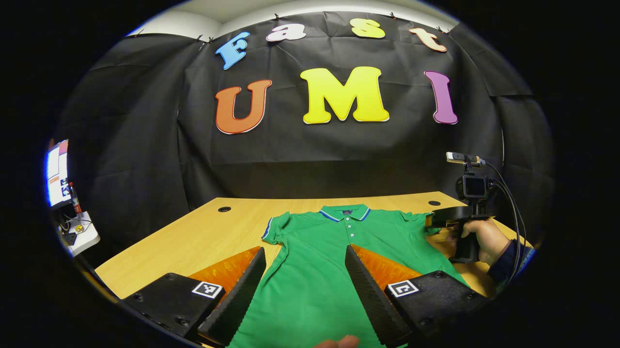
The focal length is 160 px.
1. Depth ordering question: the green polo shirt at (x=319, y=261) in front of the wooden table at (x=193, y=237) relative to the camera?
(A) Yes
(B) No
A
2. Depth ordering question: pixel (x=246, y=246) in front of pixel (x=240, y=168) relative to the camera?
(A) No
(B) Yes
B
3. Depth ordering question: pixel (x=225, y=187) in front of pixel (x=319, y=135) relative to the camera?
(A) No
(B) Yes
A
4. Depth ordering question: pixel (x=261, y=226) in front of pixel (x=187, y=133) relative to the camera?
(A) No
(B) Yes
B
